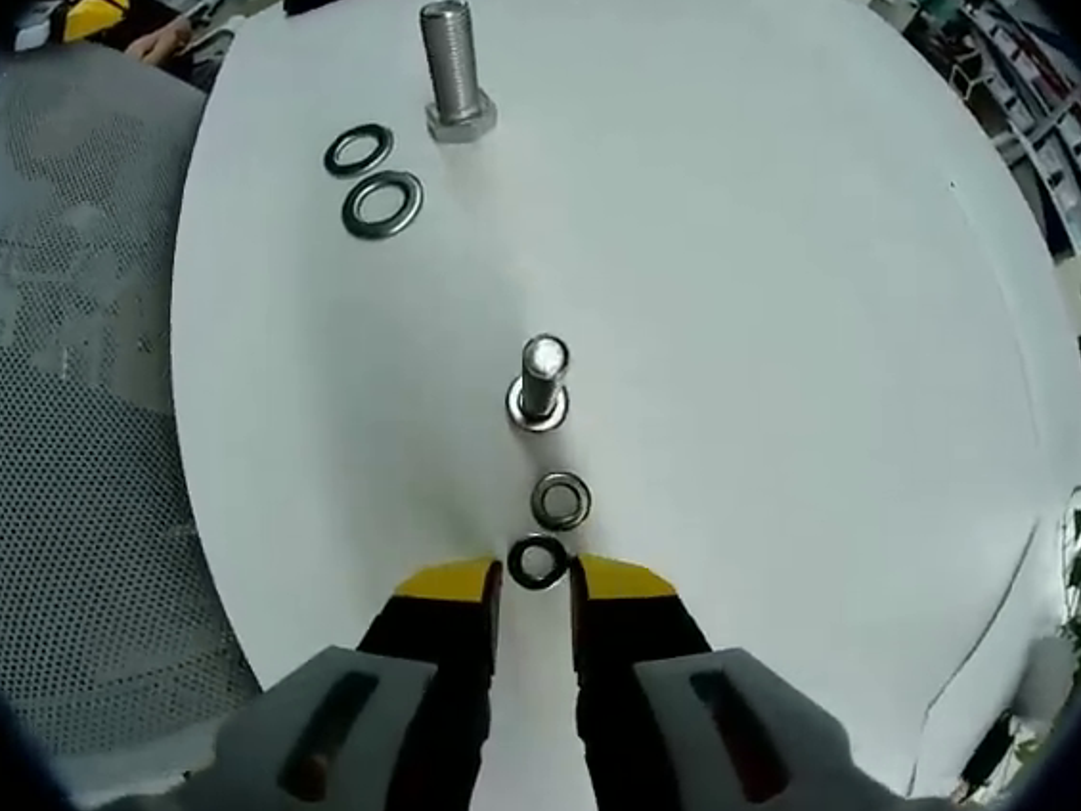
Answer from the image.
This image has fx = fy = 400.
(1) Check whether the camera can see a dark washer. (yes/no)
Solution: Yes
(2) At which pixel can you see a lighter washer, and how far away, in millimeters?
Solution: (563, 498), 131 mm
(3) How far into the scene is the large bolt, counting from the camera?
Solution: The large bolt has a depth from the camera of 124 mm.
